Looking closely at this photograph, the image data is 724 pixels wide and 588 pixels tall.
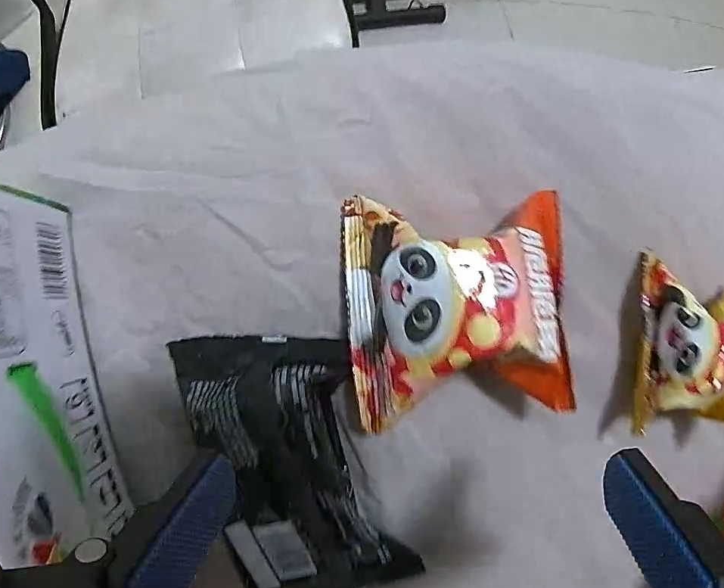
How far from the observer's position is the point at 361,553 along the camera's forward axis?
18.0 centimetres

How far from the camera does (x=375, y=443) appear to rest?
190mm

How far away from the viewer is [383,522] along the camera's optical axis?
0.623ft

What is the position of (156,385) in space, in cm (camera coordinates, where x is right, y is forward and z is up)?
(-9.0, 18.5, -3.8)

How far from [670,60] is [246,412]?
4.556ft

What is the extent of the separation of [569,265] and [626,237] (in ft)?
0.114

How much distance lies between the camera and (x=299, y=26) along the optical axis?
0.509 metres

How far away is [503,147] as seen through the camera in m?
0.189

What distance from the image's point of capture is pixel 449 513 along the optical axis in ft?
0.627

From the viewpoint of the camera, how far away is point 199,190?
0.183 metres

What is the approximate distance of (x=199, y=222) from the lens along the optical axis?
0.183 meters

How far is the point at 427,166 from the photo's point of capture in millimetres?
187

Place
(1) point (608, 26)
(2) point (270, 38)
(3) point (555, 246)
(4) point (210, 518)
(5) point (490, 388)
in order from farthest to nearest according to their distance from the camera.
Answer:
(1) point (608, 26) > (2) point (270, 38) > (5) point (490, 388) > (3) point (555, 246) > (4) point (210, 518)

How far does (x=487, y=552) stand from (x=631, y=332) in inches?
4.96

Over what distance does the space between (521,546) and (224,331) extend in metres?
0.169

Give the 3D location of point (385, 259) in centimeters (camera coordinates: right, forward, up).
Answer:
(0.8, 16.1, 1.2)

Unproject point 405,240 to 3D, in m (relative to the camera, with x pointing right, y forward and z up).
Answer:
(0.014, 0.157, 0.018)

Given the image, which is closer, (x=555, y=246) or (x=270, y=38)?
(x=555, y=246)

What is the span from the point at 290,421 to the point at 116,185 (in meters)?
0.127

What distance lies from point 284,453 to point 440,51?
18.7 cm

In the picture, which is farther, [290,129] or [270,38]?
[270,38]

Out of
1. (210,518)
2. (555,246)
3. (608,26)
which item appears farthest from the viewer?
(608,26)

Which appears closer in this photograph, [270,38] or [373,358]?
[373,358]
